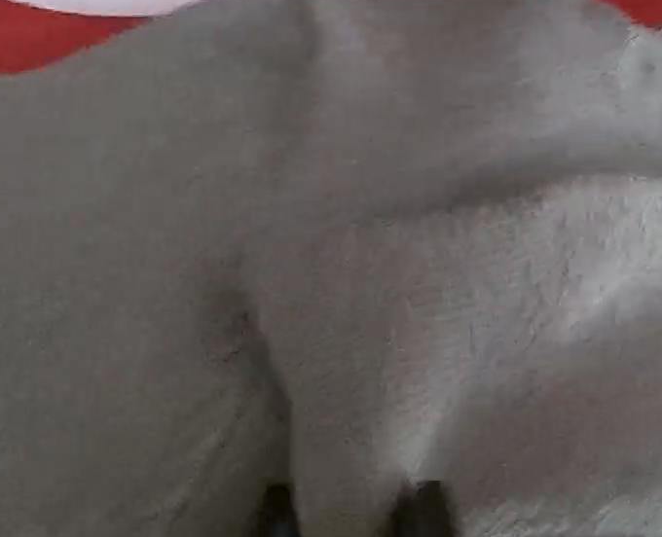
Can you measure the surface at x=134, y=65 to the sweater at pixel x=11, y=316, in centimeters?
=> 10 cm.
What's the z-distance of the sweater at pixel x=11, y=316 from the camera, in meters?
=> 0.15 m.
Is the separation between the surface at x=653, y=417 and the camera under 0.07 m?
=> No.
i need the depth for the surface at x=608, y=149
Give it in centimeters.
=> 21 cm.
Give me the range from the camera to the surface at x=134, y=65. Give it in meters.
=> 0.20 m.
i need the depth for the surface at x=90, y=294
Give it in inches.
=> 6 in.
